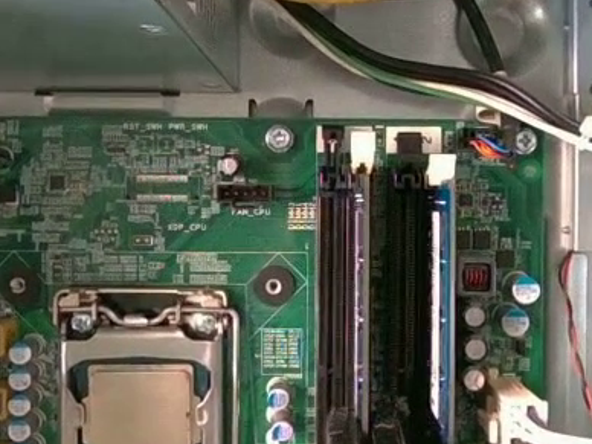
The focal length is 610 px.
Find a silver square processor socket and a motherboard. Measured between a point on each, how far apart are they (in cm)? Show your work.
Silver square processor socket: at (141, 431), depth ≈ 17.3 cm
Motherboard: at (104, 313), depth ≈ 17.5 cm
Offset across the image ≈ 3.5 cm
Depth offset = 17.5 - 17.3 = 0.2 cm
Total distance = √(offset across the image² + depth offset²) = √(3.5² + 0.2²) = 3.5 cm
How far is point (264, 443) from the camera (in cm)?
17.9
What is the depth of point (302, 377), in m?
0.18
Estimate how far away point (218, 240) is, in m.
0.18
